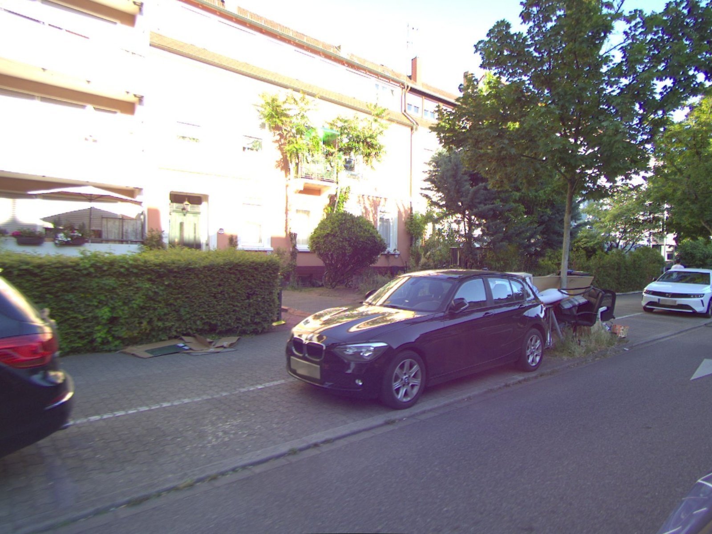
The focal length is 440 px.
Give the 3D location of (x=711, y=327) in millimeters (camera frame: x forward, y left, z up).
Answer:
(11117, -8948, -1461)

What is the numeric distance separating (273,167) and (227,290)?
33.2 ft

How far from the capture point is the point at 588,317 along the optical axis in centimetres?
822

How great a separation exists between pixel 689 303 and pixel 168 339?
14.4 metres

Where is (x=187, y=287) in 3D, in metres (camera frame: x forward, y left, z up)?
(7.92, 3.02, -0.36)

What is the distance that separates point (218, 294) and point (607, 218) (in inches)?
1067

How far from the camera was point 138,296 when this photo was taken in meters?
7.40

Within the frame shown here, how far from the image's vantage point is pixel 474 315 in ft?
18.0

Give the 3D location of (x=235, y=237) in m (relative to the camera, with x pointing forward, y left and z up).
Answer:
(15.82, 4.31, 1.01)

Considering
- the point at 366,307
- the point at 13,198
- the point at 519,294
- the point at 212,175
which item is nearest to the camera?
the point at 366,307

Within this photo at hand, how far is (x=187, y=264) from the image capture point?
26.0 feet

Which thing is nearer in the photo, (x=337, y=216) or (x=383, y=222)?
(x=337, y=216)

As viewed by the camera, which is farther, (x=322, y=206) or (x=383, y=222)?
(x=383, y=222)

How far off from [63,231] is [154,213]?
3193 millimetres

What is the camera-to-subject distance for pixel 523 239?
1372 cm

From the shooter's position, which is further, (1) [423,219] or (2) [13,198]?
(1) [423,219]

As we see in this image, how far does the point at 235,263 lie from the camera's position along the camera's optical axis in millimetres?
8496

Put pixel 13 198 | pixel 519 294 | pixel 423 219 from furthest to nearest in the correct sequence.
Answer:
pixel 423 219 → pixel 13 198 → pixel 519 294

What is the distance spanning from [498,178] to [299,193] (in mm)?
10008

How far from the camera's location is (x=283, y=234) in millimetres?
17838

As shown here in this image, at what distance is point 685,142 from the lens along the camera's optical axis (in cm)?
1685

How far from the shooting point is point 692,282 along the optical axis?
13.8m

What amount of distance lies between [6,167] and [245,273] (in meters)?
7.56
